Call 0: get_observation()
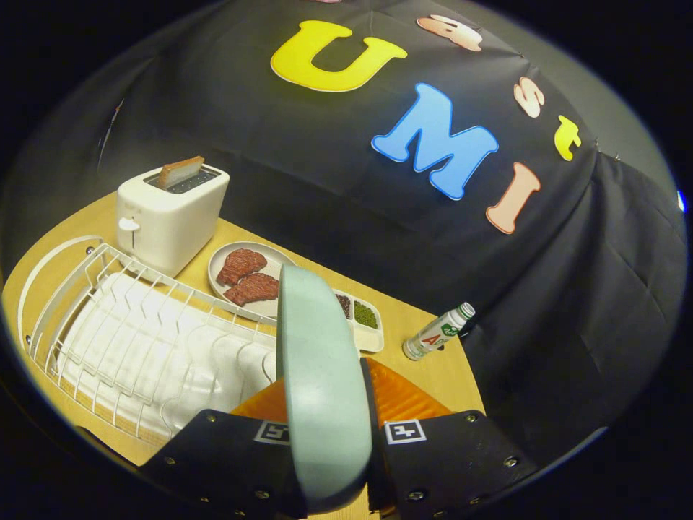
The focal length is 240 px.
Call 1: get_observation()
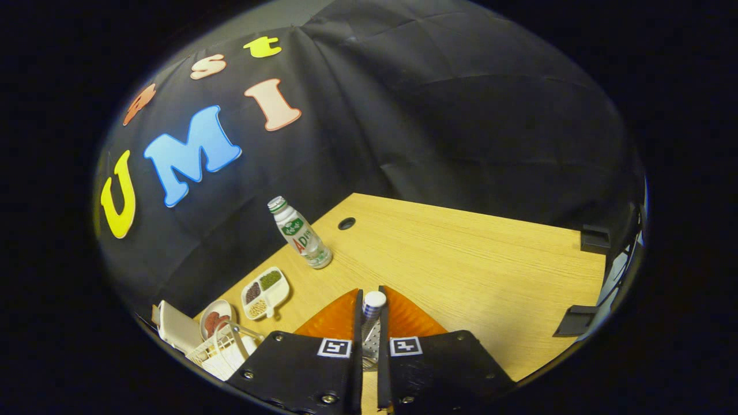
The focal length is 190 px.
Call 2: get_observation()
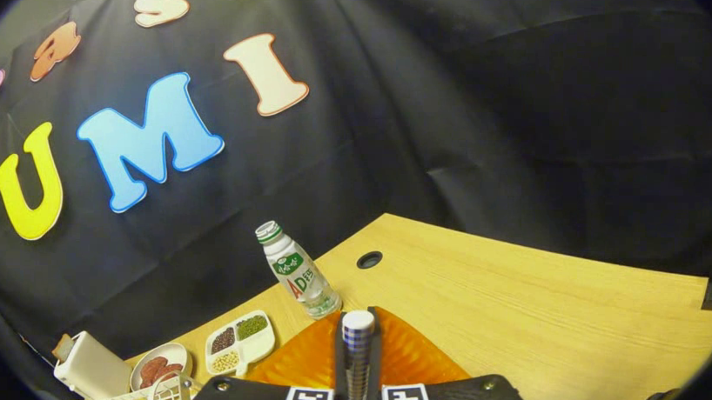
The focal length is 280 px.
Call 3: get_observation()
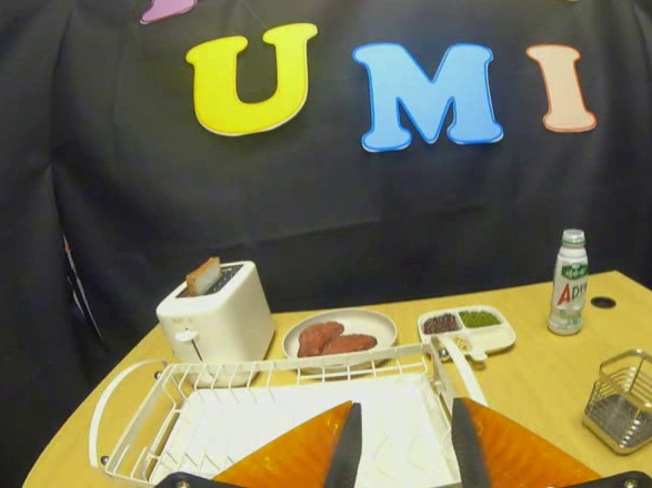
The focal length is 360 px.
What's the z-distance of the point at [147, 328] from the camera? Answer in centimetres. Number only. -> 87.7
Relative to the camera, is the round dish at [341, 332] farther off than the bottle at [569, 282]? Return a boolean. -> True
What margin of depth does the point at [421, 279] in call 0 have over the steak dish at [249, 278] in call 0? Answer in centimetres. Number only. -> 41.7
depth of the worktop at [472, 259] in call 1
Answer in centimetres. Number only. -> 27.7
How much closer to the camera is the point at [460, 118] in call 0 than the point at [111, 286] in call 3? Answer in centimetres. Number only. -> 33.9
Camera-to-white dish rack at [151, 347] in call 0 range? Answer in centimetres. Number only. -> 21.9
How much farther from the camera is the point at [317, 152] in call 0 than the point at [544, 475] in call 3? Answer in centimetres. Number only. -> 47.9
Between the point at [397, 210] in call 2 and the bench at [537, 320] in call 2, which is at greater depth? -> point at [397, 210] in call 2
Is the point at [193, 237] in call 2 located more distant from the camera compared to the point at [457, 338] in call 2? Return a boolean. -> True
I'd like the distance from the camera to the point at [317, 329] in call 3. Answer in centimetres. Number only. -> 63.2
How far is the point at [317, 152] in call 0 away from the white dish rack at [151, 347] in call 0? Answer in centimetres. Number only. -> 58.8
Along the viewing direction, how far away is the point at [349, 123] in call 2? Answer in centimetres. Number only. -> 85.0
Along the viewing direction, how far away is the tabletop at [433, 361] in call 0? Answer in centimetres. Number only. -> 51.8
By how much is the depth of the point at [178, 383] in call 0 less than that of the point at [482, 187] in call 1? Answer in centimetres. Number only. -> 45.4
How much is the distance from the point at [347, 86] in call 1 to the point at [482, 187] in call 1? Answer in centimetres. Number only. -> 78.1
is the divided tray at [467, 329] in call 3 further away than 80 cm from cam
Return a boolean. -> False
